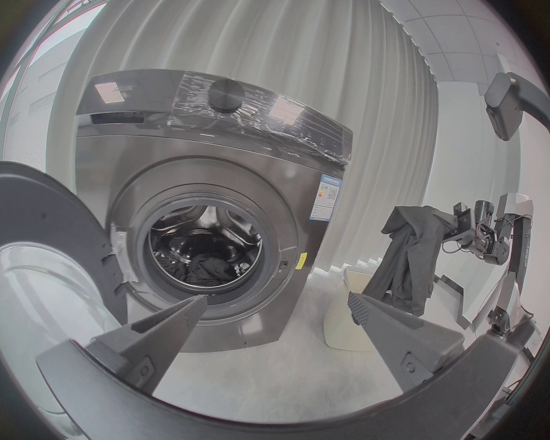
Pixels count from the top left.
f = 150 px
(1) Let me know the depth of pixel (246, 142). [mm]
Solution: 237 millimeters
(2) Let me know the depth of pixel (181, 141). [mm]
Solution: 200 millimeters
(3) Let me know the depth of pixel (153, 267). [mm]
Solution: 303 millimeters
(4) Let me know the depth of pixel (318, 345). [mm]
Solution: 576 millimeters
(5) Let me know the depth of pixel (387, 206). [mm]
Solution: 1188 millimeters
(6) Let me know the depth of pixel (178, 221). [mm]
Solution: 521 millimeters
